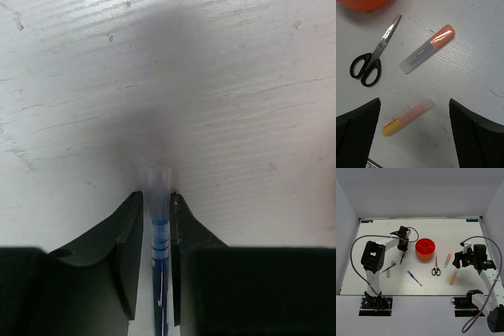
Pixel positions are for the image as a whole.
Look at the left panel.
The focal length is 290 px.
### What is the distance between the camera and the blue pen seen at (157, 239)? Answer in a sentence.
From the viewpoint of this photo, the blue pen seen at (157, 239) is 156 mm away.

### how far is the spot at (238, 91) from the blue pen seen at (157, 239) in real life
Answer in a sentence.
The spot at (238, 91) lies at a distance from the blue pen seen at (157, 239) of about 85 mm.

### Tell which is farther away: the spot at (325, 201) or the spot at (238, 91). Answer in a sentence.
Looking at the spot at (325, 201) and the spot at (238, 91), the one further back is the spot at (325, 201).

### How far is the spot at (131, 216) from me, looking through this camera? Answer in a sentence.
Along the camera's viewing axis, the spot at (131, 216) is 109 mm out.

### Distance from the spot at (325, 201) to the spot at (75, 62)? Answer in a sentence.
The actual distance between the spot at (75, 62) and the spot at (325, 201) is close to 138 mm.

### Please compare the spot at (75, 62) and the spot at (26, 164) and say which is nearer to the camera. Answer in a sentence.
The spot at (75, 62) and the spot at (26, 164) differ in depth, and the closer of them is the spot at (75, 62).

### How far away does the spot at (250, 72) sit from the point where this was shot? Tell me briefly.
The spot at (250, 72) is at a depth of 122 mm.

### Distance, the spot at (232, 78) to the spot at (250, 72)? Answer in a sentence.
The Euclidean distance from the spot at (232, 78) to the spot at (250, 72) measures 8 mm.

